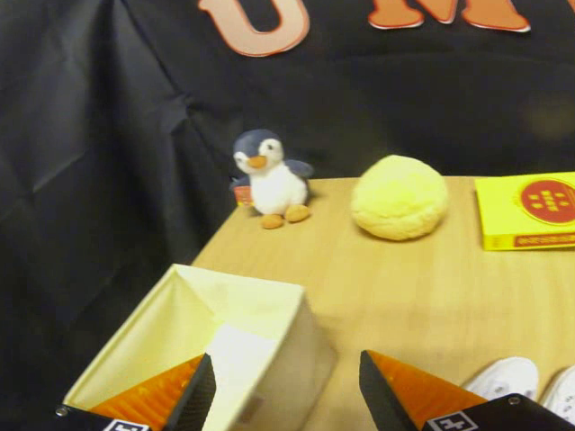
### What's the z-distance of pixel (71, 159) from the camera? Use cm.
65.1

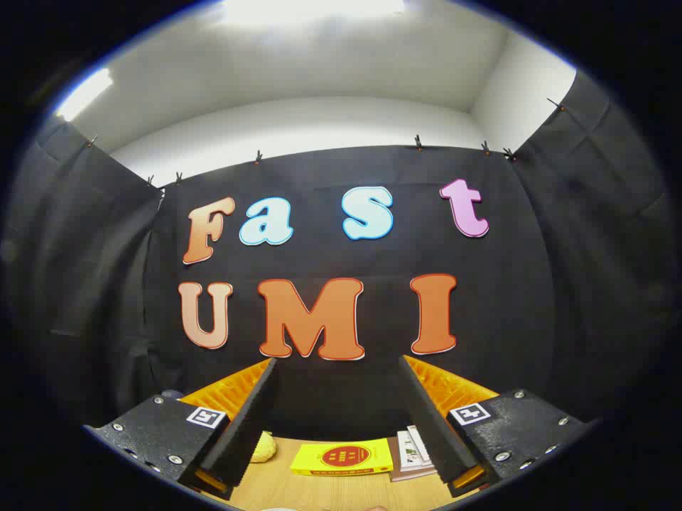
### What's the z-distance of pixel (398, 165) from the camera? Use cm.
90.6

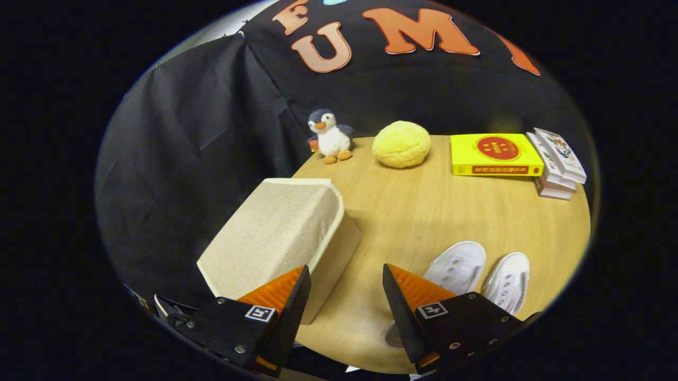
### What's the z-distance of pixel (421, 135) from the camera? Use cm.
38.7

